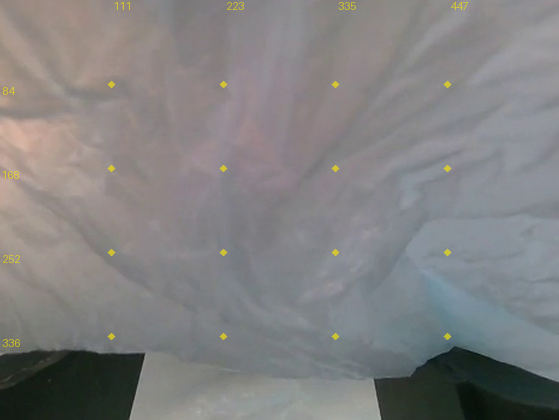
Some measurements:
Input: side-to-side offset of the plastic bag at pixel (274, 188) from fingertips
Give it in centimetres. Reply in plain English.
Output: About 0.6 cm to the right.
